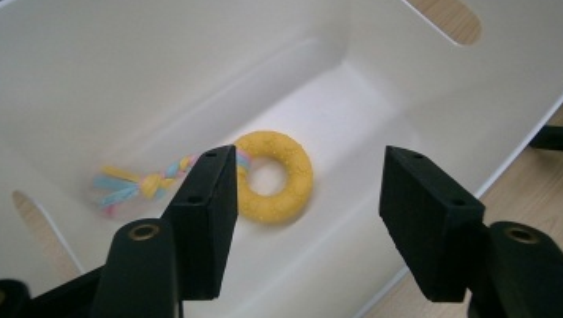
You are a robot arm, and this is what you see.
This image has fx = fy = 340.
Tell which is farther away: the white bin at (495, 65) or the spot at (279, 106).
the spot at (279, 106)
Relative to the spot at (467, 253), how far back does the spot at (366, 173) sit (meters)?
~0.210 m
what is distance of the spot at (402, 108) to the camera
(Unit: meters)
~0.296 m
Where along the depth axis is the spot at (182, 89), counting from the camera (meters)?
~0.263 m
